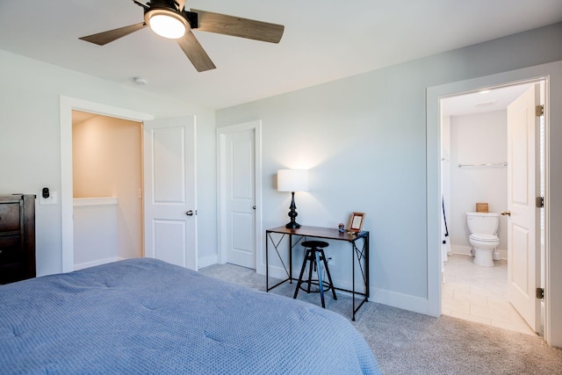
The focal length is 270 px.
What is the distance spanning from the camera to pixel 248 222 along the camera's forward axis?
3891mm

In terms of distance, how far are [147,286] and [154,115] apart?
2.72 metres

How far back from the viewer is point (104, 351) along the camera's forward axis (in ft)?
2.67

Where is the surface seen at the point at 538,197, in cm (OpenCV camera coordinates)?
(206, 8, 215)

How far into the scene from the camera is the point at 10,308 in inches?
43.8

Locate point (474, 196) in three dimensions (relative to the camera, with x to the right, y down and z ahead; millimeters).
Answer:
(3246, 147, 4500)

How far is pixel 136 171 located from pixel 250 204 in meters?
1.70

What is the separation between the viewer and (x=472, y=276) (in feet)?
11.5

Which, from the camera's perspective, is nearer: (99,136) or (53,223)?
(53,223)

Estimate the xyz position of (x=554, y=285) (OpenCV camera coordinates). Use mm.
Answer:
(2023, 727, 1985)

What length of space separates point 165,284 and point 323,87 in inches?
103

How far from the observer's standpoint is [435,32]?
6.83ft

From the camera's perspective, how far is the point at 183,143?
326 cm

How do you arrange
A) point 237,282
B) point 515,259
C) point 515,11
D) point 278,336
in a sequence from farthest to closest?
point 237,282, point 515,259, point 515,11, point 278,336

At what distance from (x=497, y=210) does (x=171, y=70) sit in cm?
514

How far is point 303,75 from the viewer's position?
2896 millimetres

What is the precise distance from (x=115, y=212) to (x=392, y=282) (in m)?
3.95

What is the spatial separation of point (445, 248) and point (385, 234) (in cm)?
224

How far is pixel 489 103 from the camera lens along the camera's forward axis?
3879 mm

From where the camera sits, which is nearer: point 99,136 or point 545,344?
point 545,344

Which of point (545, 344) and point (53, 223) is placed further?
point (53, 223)

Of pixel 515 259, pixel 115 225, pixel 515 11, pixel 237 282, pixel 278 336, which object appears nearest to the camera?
pixel 278 336

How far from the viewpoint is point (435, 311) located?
2.45 m
